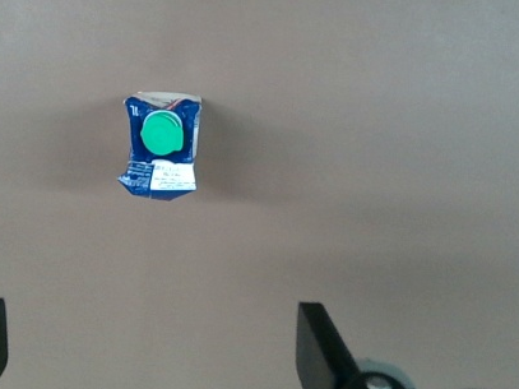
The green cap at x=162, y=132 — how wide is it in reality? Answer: 3.3 cm
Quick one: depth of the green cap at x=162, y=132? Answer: 37.8 cm
